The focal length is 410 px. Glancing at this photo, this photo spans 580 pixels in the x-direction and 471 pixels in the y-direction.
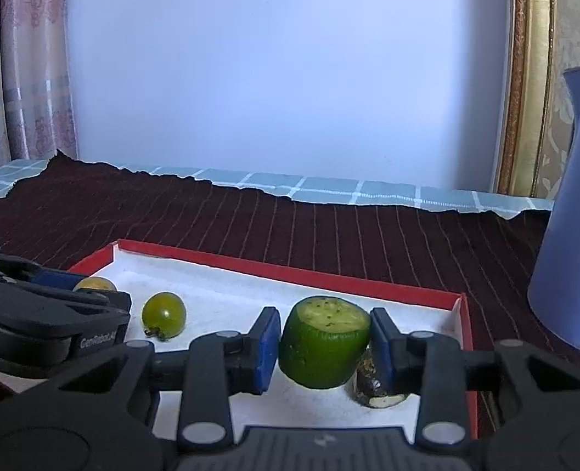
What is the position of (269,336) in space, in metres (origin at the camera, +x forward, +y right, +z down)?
(0.113, -0.006, 0.028)

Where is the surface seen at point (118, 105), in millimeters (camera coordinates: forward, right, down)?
(1054, -497, -363)

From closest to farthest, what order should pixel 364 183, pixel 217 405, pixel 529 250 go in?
pixel 217 405
pixel 529 250
pixel 364 183

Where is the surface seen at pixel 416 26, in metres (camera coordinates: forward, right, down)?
(0.690, 0.238, -0.405)

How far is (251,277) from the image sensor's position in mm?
335

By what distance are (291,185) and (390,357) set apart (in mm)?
527

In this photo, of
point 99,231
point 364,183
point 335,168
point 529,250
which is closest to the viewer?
point 529,250

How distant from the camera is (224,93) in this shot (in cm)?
91.6

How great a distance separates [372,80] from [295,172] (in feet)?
0.903

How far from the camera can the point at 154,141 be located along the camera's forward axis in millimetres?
1051

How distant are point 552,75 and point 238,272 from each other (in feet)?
1.935

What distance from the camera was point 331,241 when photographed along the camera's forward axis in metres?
0.441

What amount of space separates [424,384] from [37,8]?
54.94 inches

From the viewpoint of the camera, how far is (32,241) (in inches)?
17.43

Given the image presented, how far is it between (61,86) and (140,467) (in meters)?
1.361

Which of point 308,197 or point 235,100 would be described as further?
point 235,100

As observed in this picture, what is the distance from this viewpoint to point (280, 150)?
920 millimetres

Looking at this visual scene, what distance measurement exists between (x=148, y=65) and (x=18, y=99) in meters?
0.446

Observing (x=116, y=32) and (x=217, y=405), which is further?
(x=116, y=32)

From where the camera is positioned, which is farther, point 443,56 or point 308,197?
point 443,56

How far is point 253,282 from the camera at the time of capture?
335mm

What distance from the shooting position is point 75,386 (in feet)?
0.238

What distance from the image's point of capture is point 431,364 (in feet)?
0.259
